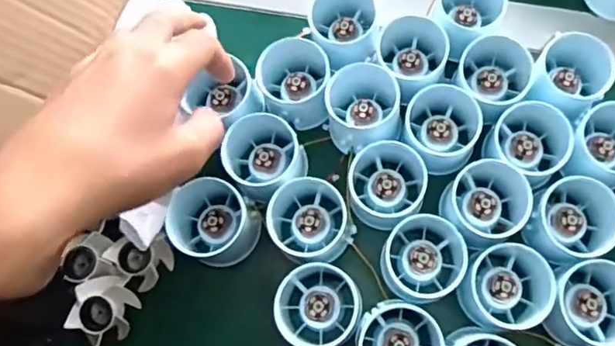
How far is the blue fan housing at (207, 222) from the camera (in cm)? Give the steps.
Opposite edges: (164, 222), (262, 222)
Actual span ≈ 6.7 cm
Span in the image = 262 − 164 = 98 px
Focal length ≈ 550 px
Distance from the camera = focal length × actual span ÷ span in the image = 550 × 6.7 ÷ 98 = 37.6 cm
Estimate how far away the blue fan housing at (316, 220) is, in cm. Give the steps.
Opposite edges: (265, 226), (355, 226)
Actual span ≈ 6.1 cm
Span in the image = 355 − 265 = 90 px
Distance from the camera = focal length × actual span ÷ span in the image = 550 × 6.1 ÷ 90 = 37.3 cm
